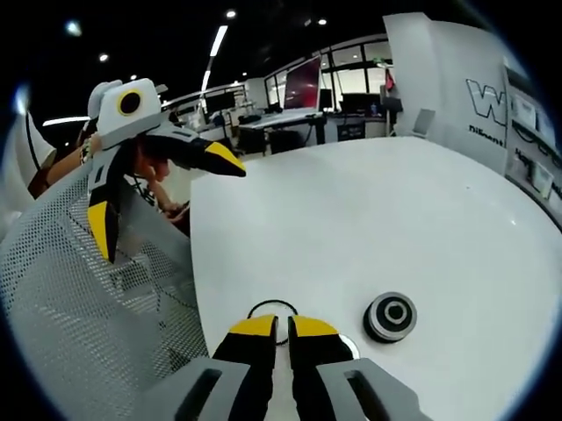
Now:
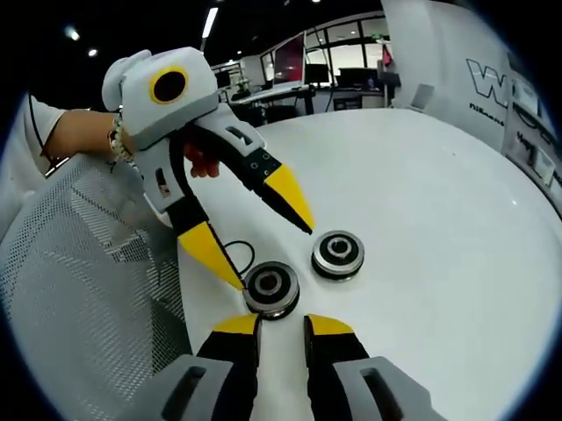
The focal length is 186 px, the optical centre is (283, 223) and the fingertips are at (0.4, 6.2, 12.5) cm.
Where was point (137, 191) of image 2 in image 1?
[137, 216]
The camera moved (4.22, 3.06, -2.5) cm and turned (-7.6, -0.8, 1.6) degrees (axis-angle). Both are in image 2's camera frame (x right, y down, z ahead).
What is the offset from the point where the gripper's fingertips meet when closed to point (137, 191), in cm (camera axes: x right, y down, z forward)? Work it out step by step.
Same point in image 1: (137, 216)
Lens distortion: too large to triangulate
Depth by eye ≈ 20.0 cm
Right of the camera ≈ -20.6 cm
Down from the camera ≈ -4.5 cm
From the fingertips = (right, down, depth) - fingertips = (-20.6, -4.5, 20.0) - (0.4, 6.2, 12.5) = (-21.0, -10.7, 7.5) cm
Would closing now pinch that exact spot? no
